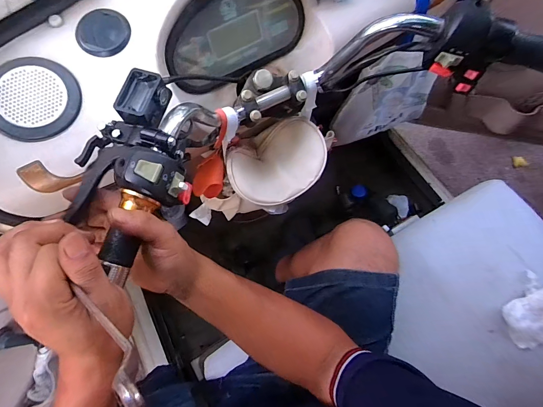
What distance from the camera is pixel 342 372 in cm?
36.0

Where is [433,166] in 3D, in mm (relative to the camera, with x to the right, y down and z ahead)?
(761, -176, 1532)

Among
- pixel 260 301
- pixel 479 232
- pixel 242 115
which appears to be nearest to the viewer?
pixel 260 301

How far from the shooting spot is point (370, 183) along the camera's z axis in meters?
1.156

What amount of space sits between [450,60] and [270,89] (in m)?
0.240

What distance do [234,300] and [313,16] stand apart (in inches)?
18.18

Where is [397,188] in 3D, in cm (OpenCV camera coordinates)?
(42.9, -5.1, 109.6)

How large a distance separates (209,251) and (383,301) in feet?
2.273

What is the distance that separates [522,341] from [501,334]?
3.1cm

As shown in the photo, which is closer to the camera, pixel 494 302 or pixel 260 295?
pixel 260 295

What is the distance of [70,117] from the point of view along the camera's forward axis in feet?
1.386

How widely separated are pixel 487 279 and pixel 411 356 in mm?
223

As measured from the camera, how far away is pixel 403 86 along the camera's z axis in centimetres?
75.3

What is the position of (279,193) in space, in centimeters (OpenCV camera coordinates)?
(1.1, -1.8, 56.1)

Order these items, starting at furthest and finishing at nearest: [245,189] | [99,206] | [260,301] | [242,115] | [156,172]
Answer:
[245,189] > [242,115] > [260,301] > [99,206] > [156,172]

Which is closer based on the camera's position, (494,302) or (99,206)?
(99,206)

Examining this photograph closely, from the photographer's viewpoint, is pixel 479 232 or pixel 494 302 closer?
pixel 494 302

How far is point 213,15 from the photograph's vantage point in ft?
1.525

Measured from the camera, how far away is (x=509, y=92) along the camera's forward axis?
1003mm

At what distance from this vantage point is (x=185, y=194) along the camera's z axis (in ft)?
1.097

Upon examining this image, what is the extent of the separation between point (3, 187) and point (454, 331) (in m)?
0.826

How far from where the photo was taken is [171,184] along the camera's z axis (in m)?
0.305

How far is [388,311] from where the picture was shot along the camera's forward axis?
0.508 metres
